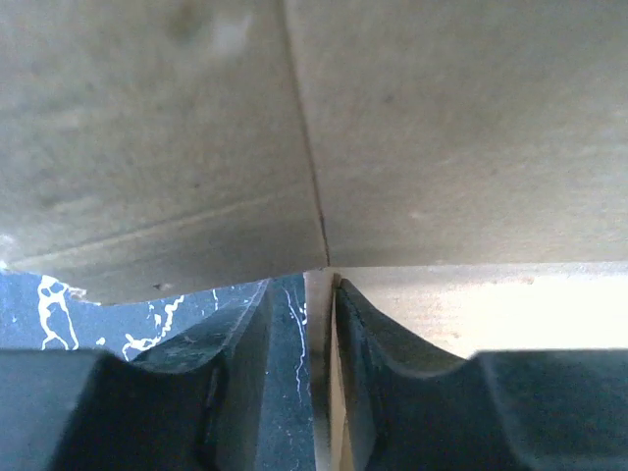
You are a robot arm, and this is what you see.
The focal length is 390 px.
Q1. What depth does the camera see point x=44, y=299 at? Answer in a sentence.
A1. It's roughly 19.5 centimeters from the lens.

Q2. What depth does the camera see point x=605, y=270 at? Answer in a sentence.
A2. It's roughly 15.4 centimeters from the lens.

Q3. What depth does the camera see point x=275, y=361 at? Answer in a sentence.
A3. It's roughly 18.0 centimeters from the lens.

